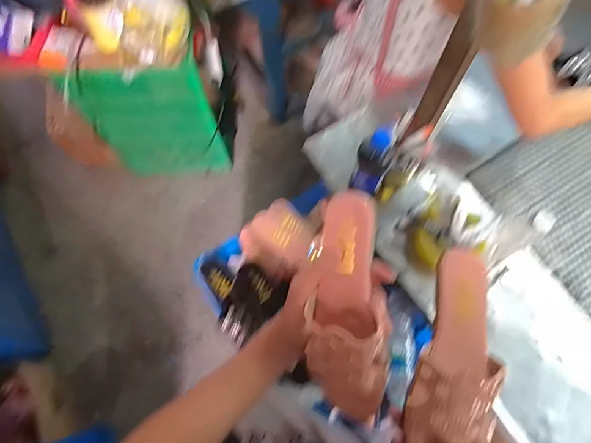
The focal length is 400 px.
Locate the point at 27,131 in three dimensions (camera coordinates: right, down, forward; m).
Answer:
(-1.166, -0.394, 1.756)

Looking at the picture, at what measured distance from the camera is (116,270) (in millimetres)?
1619

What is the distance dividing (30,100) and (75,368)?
3.625 feet

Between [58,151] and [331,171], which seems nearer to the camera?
[331,171]

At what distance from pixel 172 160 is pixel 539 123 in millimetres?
1288

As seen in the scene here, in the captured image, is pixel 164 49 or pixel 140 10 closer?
pixel 140 10

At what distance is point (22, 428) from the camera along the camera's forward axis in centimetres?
124.6

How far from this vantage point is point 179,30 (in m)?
0.998

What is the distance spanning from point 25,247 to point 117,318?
1.522ft

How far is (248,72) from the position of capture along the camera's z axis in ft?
5.693

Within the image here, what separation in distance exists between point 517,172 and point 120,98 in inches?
44.82

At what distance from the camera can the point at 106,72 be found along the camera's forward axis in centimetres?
112.2

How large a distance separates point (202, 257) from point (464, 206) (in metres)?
0.570

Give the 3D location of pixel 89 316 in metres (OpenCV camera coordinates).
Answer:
(-0.790, 0.365, 1.559)

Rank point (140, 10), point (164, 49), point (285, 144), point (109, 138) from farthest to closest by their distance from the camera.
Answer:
point (285, 144)
point (109, 138)
point (164, 49)
point (140, 10)

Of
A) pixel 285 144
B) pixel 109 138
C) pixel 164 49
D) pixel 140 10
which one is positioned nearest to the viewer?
pixel 140 10

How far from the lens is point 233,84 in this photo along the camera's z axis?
1896mm

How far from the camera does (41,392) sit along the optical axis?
1.312 m

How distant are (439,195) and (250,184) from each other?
1.050 metres

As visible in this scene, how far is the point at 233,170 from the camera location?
5.599 ft

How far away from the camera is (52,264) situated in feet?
5.255

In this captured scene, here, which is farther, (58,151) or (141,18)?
(58,151)

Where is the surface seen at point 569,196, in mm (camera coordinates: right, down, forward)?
(598, -55, 854)
